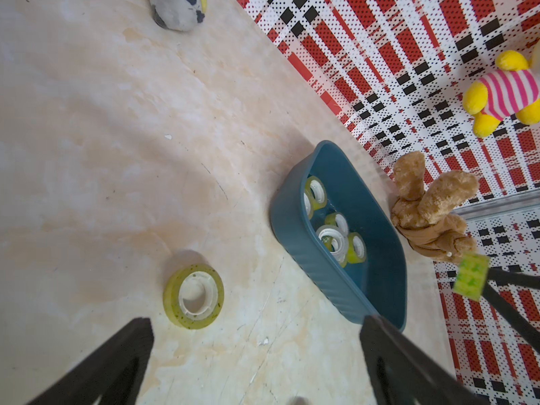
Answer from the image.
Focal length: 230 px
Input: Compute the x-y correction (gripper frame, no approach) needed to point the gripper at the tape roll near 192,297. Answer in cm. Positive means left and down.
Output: [5.5, 7.5]
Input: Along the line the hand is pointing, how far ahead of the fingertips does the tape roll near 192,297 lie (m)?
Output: 0.081
